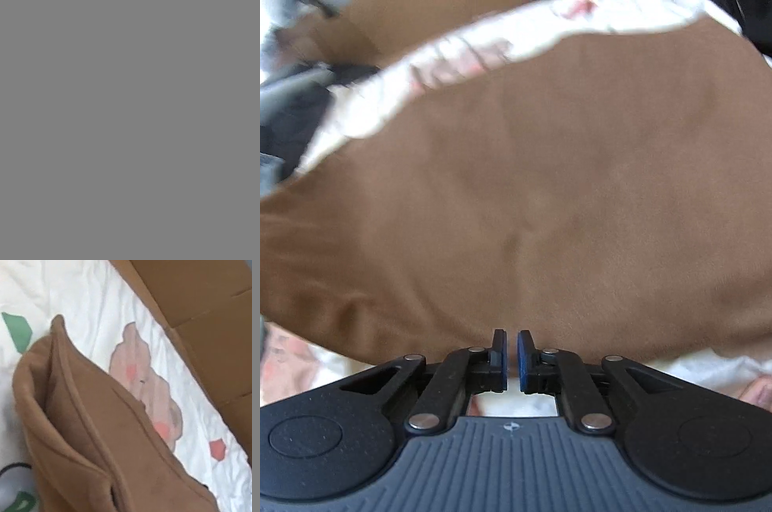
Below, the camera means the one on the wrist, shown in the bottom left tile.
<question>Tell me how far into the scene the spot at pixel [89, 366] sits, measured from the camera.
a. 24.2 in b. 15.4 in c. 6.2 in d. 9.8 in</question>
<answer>b. 15.4 in</answer>
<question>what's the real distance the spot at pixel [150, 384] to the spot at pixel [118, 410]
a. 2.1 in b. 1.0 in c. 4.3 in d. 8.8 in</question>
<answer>c. 4.3 in</answer>
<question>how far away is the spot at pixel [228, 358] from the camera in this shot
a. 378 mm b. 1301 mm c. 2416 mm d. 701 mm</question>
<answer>d. 701 mm</answer>
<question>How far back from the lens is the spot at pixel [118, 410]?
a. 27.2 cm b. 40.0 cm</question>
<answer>b. 40.0 cm</answer>
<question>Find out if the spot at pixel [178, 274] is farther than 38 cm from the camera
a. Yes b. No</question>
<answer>a. Yes</answer>
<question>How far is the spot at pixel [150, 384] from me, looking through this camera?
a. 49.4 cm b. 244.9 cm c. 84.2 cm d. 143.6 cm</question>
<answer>a. 49.4 cm</answer>
